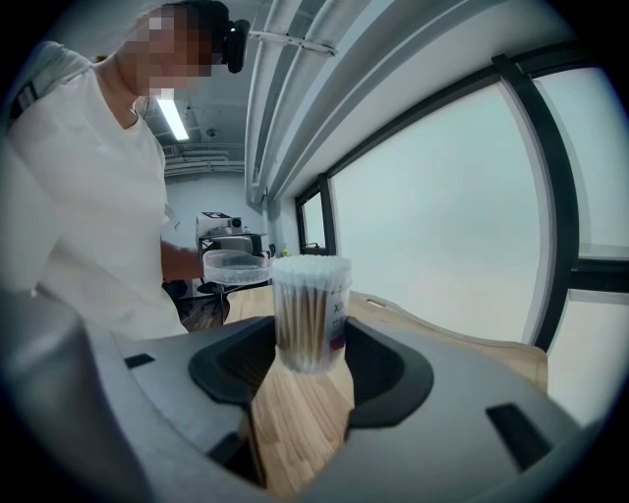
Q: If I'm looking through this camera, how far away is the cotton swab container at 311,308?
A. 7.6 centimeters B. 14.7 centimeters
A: A
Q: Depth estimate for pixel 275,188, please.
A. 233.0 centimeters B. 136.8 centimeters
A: A
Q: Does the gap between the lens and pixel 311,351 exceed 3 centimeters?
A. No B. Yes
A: B
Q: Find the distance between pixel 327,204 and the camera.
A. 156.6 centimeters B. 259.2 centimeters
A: A
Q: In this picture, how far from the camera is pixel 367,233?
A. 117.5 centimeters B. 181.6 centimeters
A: A
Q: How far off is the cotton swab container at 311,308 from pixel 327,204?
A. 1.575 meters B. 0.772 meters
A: A
